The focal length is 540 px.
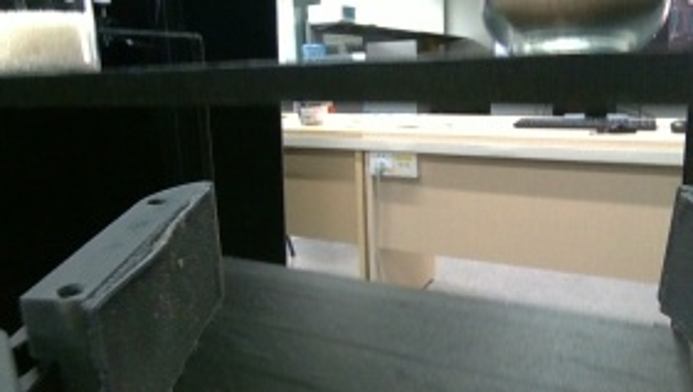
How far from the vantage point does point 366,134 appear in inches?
62.66

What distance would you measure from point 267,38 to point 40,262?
28.76 inches

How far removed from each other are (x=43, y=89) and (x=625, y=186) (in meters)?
1.270

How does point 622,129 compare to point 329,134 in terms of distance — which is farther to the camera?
point 329,134

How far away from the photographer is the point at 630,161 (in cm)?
117.7

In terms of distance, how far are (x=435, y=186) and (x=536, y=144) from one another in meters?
0.301

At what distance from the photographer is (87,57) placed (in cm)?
28.5

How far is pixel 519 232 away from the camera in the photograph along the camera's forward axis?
138.6 centimetres

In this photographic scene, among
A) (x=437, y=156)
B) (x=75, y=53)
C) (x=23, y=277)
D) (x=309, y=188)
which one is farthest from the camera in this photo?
(x=309, y=188)

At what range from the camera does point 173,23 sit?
1.424 m

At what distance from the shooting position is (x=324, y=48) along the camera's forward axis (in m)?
5.443

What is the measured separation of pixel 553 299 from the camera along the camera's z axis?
1.966 meters

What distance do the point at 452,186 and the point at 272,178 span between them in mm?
520

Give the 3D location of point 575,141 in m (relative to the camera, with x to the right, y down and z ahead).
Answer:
(0.573, -0.136, 1.293)

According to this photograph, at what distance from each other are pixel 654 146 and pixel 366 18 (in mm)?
5021

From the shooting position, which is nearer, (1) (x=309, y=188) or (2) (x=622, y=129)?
(2) (x=622, y=129)

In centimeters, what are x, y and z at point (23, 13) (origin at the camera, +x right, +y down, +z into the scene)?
(-15.4, -8.8, 26.5)

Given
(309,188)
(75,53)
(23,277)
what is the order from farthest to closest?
(309,188) > (23,277) > (75,53)

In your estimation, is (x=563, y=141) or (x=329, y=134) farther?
(x=329, y=134)

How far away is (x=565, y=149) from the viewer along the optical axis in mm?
1248

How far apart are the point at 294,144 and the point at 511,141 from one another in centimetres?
68.0

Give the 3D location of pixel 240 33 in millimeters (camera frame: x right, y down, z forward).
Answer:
(-267, -416, 1373)

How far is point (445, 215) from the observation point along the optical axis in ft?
4.863
